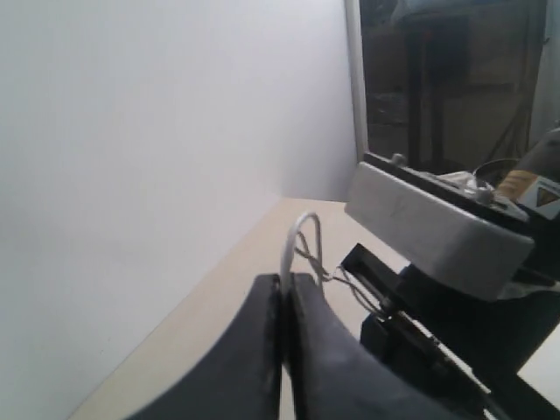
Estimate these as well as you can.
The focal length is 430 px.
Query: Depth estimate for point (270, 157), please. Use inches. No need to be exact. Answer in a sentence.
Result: Point (270, 157) is at a depth of 39 in.
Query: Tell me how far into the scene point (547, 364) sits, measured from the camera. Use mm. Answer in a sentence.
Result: The camera sees point (547, 364) at a depth of 538 mm.
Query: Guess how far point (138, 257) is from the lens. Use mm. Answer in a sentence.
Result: In camera coordinates, point (138, 257) has a depth of 670 mm.
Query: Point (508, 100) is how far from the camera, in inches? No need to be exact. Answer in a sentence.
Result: The range from the camera to point (508, 100) is 84 in.
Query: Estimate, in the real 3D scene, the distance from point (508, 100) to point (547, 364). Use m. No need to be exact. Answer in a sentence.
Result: Measured point to point, point (508, 100) and point (547, 364) are 1.91 m apart.
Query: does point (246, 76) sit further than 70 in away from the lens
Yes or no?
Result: no
